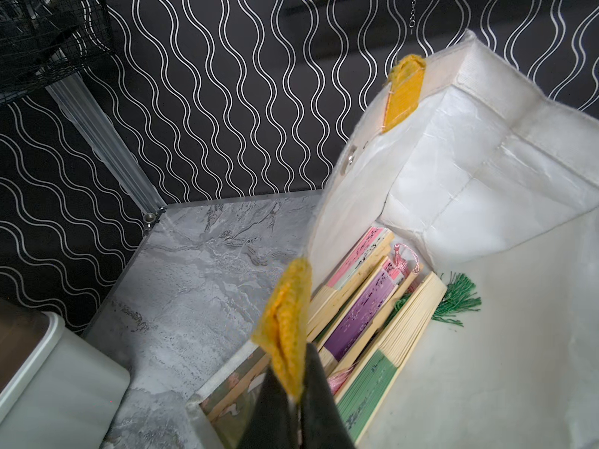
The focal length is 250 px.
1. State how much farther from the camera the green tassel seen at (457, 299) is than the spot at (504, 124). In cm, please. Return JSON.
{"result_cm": 10.9}
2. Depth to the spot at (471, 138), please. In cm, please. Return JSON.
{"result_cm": 20.7}
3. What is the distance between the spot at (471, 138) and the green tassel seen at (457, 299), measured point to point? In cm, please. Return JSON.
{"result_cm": 18.0}
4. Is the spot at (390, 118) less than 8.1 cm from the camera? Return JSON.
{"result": false}
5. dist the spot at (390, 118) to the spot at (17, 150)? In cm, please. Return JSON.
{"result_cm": 50.1}
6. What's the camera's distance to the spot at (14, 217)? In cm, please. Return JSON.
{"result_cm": 34.9}
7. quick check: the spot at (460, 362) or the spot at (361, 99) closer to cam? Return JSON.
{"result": "spot at (460, 362)"}
